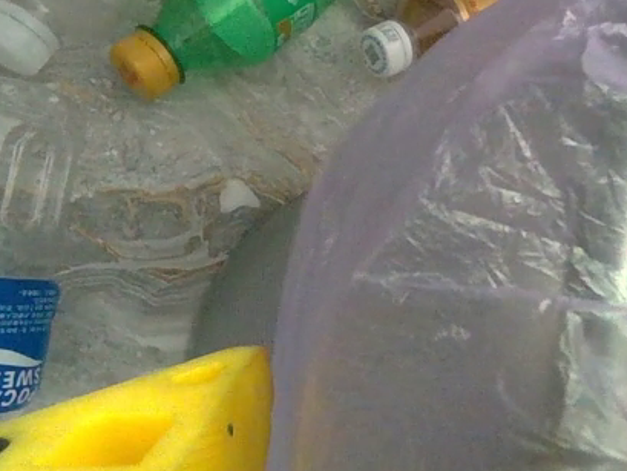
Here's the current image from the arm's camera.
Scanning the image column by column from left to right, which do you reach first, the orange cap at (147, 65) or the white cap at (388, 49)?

the orange cap

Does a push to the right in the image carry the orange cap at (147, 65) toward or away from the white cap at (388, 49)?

toward

